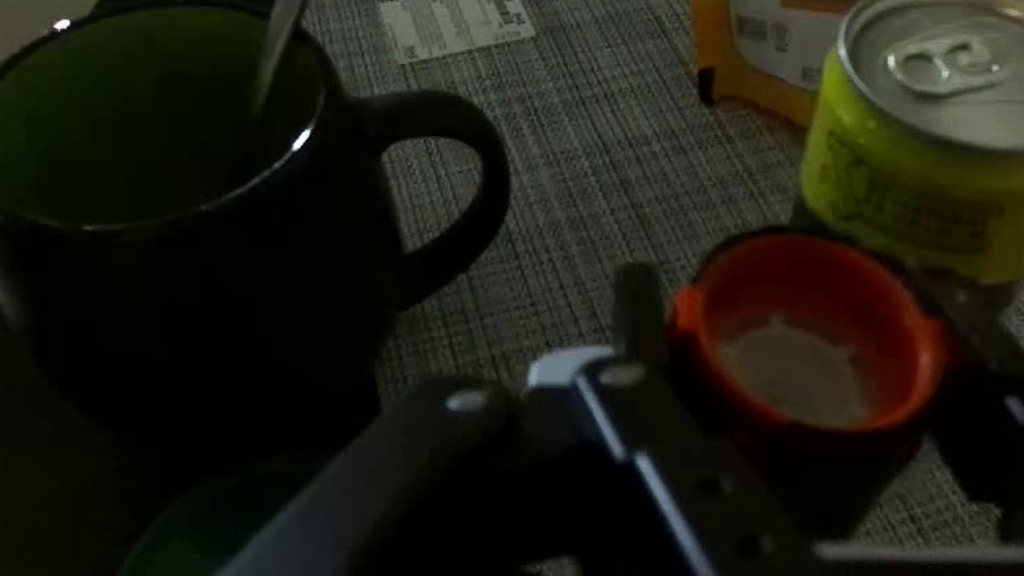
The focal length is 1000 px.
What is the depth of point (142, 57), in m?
0.264
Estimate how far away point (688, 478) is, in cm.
9.6
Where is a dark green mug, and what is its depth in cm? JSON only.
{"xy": [202, 268], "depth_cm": 22.7}
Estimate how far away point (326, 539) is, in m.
0.094
